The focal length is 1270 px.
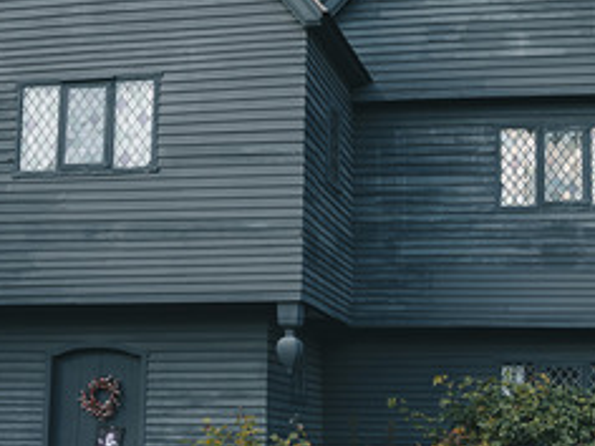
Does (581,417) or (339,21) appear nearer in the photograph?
(581,417)

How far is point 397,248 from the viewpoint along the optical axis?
59.7ft

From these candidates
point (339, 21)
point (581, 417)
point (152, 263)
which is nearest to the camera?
point (581, 417)

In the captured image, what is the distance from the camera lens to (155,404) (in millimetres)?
16534

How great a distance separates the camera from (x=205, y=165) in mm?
16007

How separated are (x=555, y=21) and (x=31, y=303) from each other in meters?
8.06

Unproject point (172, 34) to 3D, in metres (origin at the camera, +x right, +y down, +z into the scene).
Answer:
(-1.56, -2.42, 16.46)

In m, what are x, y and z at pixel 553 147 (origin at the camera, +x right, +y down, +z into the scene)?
(3.66, -1.08, 17.86)

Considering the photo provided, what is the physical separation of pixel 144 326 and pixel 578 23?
7.29m

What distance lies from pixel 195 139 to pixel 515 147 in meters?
4.76

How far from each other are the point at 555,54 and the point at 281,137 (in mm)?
4533

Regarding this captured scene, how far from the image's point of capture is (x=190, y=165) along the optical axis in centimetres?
1609

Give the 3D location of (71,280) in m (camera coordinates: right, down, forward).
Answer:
(-2.75, 0.70, 16.36)

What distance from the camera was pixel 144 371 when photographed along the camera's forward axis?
1669cm

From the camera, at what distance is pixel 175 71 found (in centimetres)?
1638

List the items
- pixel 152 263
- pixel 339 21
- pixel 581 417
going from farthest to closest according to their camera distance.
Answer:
1. pixel 339 21
2. pixel 152 263
3. pixel 581 417

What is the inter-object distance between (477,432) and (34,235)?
6.33 m

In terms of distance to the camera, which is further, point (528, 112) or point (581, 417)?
point (528, 112)

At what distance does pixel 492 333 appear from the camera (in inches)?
713

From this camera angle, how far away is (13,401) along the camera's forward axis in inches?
682

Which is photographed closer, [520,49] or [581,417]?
[581,417]

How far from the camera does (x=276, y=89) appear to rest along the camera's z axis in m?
15.9

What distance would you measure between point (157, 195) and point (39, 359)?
2.87 metres
